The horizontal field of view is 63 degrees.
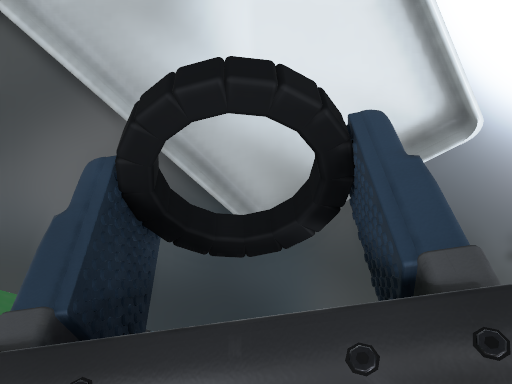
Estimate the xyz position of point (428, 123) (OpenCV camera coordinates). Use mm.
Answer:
(87, -34, 209)

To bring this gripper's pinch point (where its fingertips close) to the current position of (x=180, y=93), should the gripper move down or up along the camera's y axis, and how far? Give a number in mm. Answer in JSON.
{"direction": "up", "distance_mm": 19}

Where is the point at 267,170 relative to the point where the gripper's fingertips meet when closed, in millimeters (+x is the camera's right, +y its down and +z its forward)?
(10, -8, 95)

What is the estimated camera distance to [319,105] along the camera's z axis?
0.100m

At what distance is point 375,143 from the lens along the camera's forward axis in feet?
0.337

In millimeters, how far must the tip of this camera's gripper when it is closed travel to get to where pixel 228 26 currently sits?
77

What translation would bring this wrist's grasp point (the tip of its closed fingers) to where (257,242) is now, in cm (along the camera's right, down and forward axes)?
(0.5, 1.9, 0.2)

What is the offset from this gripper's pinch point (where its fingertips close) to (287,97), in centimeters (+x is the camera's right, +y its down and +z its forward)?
(1.2, -1.9, -3.4)

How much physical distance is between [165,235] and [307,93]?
63 millimetres

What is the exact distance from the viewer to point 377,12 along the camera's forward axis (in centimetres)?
17.0

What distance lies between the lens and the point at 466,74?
0.195 metres

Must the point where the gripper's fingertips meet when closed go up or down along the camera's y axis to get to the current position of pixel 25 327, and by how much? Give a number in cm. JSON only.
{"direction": "down", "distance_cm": 3.0}

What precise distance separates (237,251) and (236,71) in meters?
0.062

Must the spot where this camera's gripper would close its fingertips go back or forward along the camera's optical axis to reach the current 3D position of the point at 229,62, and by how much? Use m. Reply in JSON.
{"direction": "back", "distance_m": 0.032}

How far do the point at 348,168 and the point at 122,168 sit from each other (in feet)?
0.199

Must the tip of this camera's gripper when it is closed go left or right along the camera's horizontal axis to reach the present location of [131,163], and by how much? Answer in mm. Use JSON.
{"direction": "left", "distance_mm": 29}

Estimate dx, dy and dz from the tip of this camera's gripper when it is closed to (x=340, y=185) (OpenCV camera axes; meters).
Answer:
(0.028, 0.001, -0.014)

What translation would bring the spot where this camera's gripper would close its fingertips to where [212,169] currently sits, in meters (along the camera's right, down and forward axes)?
(-0.019, -0.009, 0.091)

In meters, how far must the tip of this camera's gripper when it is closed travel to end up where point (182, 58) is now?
0.078

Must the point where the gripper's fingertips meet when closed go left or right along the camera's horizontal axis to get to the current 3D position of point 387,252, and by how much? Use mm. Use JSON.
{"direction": "right", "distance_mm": 33}
